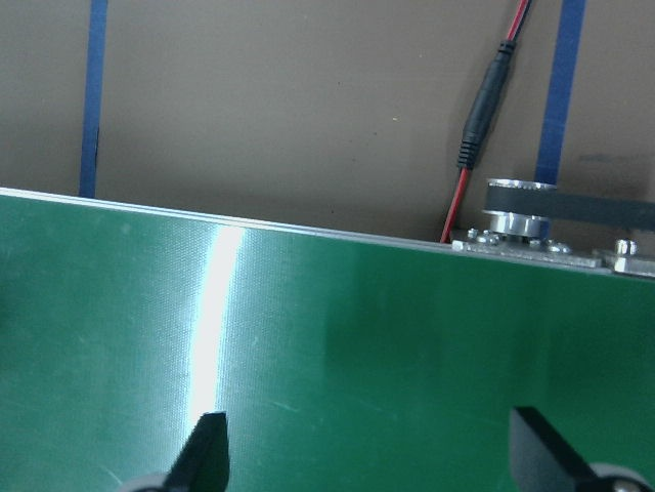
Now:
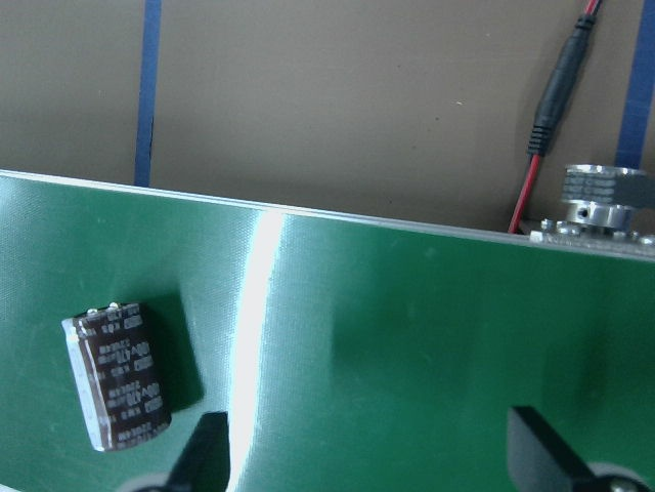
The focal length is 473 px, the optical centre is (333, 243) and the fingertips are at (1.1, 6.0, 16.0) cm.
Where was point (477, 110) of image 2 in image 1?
[411, 126]
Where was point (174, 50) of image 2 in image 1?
[120, 61]
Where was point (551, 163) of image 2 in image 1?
[478, 175]
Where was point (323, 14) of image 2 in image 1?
[267, 31]
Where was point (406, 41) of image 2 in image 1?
[346, 59]
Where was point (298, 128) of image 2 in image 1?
[244, 140]
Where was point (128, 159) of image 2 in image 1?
[72, 169]
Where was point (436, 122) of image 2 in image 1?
[374, 137]
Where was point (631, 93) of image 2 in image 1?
[549, 113]
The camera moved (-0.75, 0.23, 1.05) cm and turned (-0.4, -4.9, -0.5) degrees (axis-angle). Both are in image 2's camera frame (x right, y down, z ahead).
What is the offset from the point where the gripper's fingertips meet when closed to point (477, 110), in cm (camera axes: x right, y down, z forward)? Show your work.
Match in image 1: (411, 126)
Lens distortion: small
Corrected for the turn = (411, 126) rotated by (0.4, 4.9, 0.5) degrees = (454, 121)
Parallax in x = 454 − 477 = -23 px
Pixels from centre = 454 − 333 = 121 px
Depth = (focal length × move right − pixels from centre × move ahead) / parallax = (473 × (-0.75) − 121 × 1.05) / (-23) = (-354.75 − 127.05) / (-23) = -481.8 / (-23) = 20.9 cm
Right of the camera = (x − centre x) × depth / focal length = (477 − 333) × 20.9 / 473 = 6.4 cm
Down from the camera = (y − centre y) × depth / focal length = (110 − 243) × 20.9 / 473 = -5.9 cm
From the fingertips = (right, down, depth) − fingertips = (6.4, -5.9, 20.9) − (1.1, 6.0, 16.0) = (5.3, -11.9, 4.9) cm
Would the fingertips close on that exact spot? no
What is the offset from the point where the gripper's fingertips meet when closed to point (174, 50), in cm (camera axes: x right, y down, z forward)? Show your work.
Match in image 1: (120, 61)
Lens distortion: small, but the parallax is too slight for a reliable depth
Depth ≈ 25.9 cm
Right of the camera = (x − centre x) × depth / focal length = (174 − 333) × 25.9 / 473 = -8.7 cm
Down from the camera = (y − centre y) × depth / focal length = (50 − 243) × 25.9 / 473 = -10.6 cm
From the fingertips = (right, down, depth) − fingertips = (-8.7, -10.6, 25.9) − (1.1, 6.0, 16.0) = (-9.8, -16.6, 9.9) cm
Would the fingertips close on that exact spot? no
